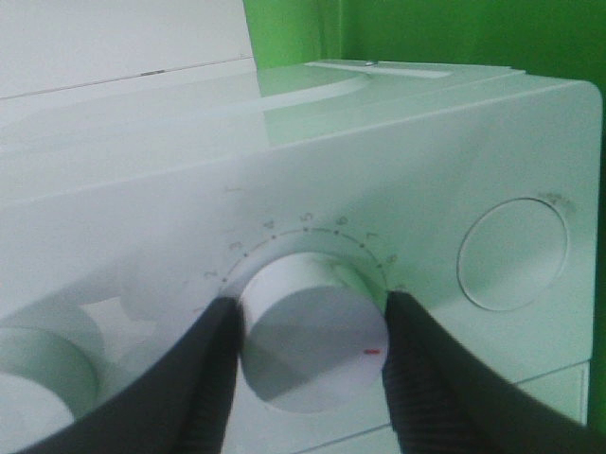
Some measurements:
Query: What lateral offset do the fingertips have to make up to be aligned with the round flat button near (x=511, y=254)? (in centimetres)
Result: Right by 5.7 cm.
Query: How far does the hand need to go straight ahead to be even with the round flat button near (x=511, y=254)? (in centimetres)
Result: Around 1.5 cm.
